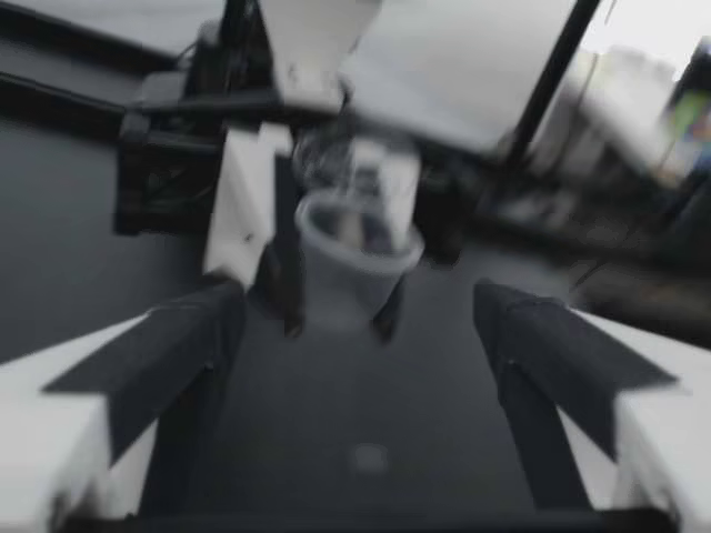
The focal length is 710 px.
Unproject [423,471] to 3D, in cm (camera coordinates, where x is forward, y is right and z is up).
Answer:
(40.0, 2.6, -11.8)

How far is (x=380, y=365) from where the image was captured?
46.5 centimetres

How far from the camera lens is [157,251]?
492mm

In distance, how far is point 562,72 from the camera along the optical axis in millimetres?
761

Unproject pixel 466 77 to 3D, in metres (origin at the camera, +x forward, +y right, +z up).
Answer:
(0.861, 0.107, 0.226)

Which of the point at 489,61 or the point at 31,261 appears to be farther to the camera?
the point at 489,61

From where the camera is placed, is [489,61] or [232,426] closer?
[232,426]

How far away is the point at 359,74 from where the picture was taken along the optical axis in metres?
0.873

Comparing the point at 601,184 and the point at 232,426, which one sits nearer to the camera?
the point at 232,426

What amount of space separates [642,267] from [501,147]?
0.224m

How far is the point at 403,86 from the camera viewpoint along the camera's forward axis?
873 millimetres

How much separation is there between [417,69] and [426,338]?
0.464m

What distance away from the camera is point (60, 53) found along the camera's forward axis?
69.2cm

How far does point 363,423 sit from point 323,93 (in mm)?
194

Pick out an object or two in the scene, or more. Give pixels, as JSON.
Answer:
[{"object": "cup", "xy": [356, 261]}]

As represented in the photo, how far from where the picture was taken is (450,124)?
2.836 feet

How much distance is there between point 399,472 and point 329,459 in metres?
0.040

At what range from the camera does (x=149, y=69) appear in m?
0.717
